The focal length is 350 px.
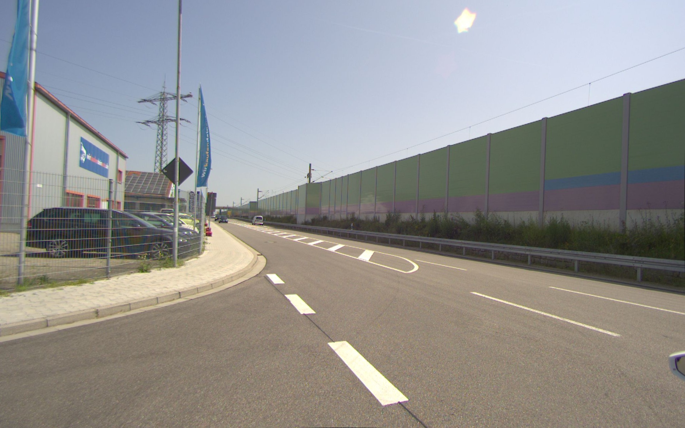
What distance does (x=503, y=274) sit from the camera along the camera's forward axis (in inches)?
407

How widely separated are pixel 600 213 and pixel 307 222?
39.8 meters

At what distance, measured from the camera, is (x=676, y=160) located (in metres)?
12.8

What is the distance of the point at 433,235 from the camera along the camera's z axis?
2056cm

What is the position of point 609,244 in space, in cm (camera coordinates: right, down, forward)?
(1029, 103, 1367)

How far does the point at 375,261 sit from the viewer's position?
40.9ft

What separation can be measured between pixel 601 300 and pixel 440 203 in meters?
18.3

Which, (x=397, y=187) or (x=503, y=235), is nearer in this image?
(x=503, y=235)

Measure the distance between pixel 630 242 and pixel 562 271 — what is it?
2.96 meters

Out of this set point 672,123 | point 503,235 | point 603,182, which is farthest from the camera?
point 503,235

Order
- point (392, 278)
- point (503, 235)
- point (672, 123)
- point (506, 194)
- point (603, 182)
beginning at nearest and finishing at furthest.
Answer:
1. point (392, 278)
2. point (672, 123)
3. point (603, 182)
4. point (503, 235)
5. point (506, 194)

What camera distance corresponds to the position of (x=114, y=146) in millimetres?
34167

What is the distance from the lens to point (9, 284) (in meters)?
6.47

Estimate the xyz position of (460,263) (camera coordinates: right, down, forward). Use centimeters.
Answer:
(419, 164, 1274)

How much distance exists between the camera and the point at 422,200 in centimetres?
2738

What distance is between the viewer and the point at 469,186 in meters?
22.6

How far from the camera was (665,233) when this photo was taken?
1238 cm

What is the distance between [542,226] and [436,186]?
1046 centimetres

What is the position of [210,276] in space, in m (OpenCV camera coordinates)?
(-3.22, 1.39, 8.41)

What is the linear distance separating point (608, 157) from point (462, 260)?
755 cm

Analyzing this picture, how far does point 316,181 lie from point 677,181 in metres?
42.7

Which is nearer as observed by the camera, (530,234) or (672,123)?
(672,123)

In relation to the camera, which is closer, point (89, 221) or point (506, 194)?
point (89, 221)
